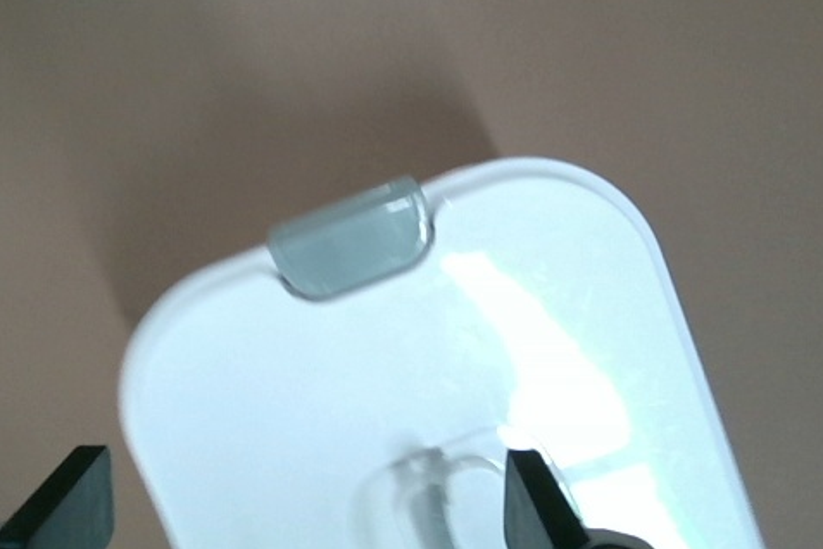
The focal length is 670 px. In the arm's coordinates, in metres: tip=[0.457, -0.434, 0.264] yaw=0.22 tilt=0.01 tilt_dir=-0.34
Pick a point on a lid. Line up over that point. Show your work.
Lid: pixel (332, 389)
Spot straight below the gripper: (324, 356)
Error right in the image ≈ 0.003 m
Error up in the image ≈ -0.015 m
Image right, in the arm's axes = (cos(yaw), sin(yaw)) = (cos(0.22), sin(0.22)) = (0.976, 0.218)
Image up, in the arm's axes = (-sin(yaw), cos(yaw)) = (-0.218, 0.976)
Move = error right * image right + error up * image up = 0.003 * (0.976, 0.218) + (-0.015) * (-0.218, 0.976) = (0.006, -0.014) m
New position = tip + move = (0.457, -0.434) + (0.006, -0.014) = (0.463, -0.448) m
Length of the move = sqrt(0.006^2 + (-0.014)^2) = 0.015 m
Already lined up (within 0.02 m)? 0.015 < 0.02, so yes
